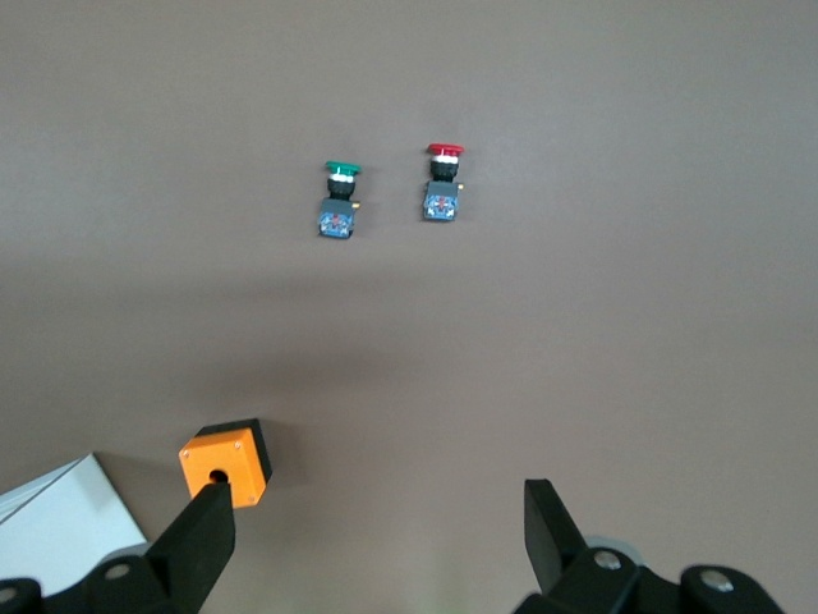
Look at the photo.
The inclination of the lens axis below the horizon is 79°.
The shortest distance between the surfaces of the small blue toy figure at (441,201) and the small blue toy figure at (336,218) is 6.8 cm.
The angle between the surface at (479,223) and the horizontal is 0°.
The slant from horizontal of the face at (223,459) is 1°.
